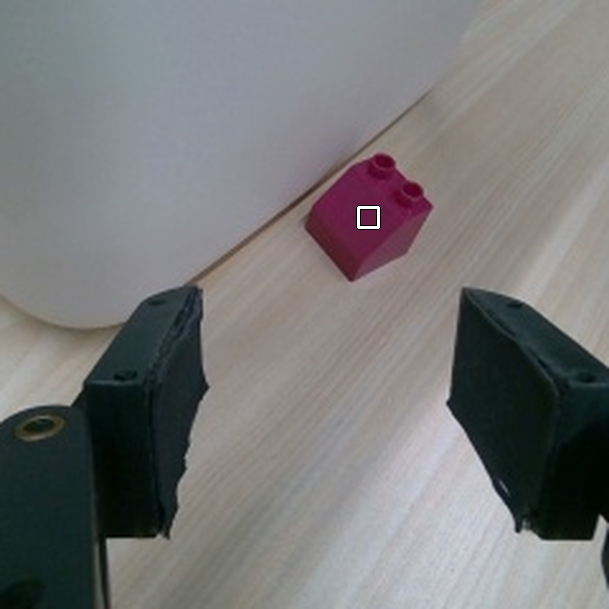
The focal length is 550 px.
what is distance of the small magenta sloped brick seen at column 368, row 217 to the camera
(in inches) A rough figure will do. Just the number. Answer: 8
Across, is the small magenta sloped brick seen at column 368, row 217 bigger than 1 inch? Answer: yes
